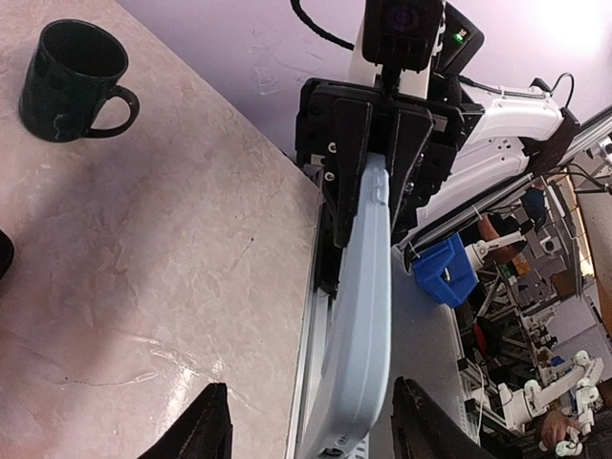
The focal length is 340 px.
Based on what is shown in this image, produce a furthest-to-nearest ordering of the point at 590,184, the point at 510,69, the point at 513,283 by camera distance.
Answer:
the point at 513,283 → the point at 590,184 → the point at 510,69

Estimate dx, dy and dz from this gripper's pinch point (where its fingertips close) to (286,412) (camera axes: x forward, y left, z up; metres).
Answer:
(0.205, 0.022, -0.129)

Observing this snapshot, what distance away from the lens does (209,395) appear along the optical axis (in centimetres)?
8.3

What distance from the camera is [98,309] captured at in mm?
215

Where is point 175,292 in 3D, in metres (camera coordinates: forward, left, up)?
(0.281, 0.117, -0.055)

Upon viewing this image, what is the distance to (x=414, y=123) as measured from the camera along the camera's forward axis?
17.1 centimetres

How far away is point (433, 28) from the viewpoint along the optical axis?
0.128m

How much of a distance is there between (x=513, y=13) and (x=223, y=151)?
577 mm

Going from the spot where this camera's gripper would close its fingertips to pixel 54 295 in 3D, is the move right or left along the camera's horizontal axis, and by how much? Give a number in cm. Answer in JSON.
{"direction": "left", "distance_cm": 18.1}

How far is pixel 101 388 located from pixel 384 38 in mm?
272

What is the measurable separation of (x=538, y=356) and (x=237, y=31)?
361.5 cm

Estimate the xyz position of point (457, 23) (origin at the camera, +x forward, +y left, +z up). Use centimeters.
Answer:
(20.6, -11.4, 15.7)

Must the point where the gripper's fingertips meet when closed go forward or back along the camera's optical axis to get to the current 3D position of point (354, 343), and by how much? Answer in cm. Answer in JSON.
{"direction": "back", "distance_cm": 2.0}

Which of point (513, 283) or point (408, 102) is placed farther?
point (513, 283)

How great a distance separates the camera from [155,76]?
1.363ft

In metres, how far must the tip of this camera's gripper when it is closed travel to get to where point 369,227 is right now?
0.059

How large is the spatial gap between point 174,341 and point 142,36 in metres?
0.470

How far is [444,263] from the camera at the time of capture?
73.2cm

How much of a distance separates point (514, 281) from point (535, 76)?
3.558 m

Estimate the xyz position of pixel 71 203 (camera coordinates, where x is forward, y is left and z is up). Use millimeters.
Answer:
(236, 198, 23)

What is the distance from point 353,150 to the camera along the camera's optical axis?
0.170 m

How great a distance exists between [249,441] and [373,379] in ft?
0.799

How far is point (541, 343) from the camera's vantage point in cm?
281.2

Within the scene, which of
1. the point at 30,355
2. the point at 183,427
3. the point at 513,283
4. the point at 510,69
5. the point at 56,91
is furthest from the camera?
the point at 513,283

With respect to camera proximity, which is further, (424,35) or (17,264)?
(17,264)

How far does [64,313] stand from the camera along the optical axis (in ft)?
0.629

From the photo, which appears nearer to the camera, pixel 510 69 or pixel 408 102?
pixel 408 102
